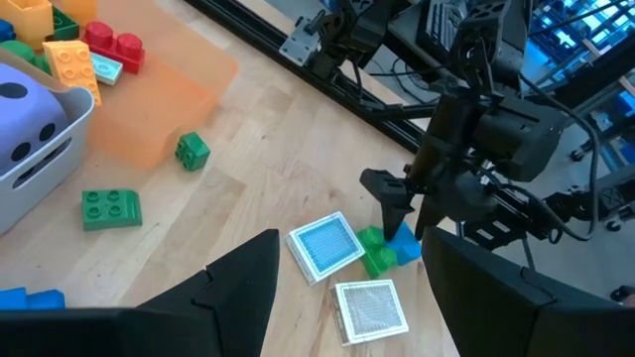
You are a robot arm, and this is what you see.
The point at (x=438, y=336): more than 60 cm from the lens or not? no
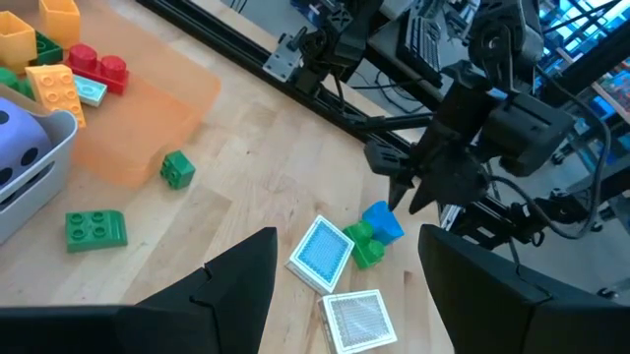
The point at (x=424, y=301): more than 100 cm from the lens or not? no
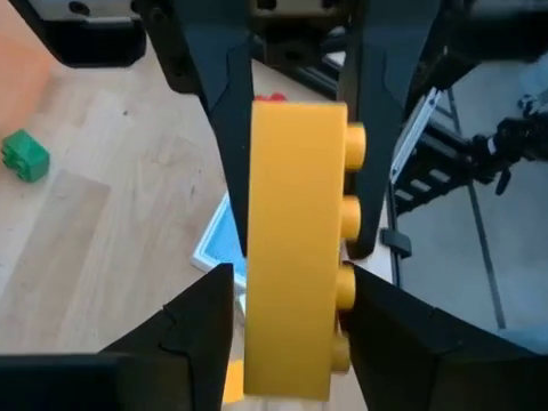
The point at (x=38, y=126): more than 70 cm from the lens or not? no
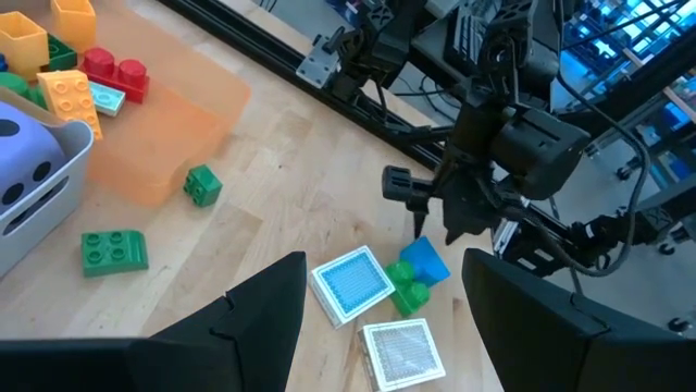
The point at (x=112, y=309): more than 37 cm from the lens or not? no
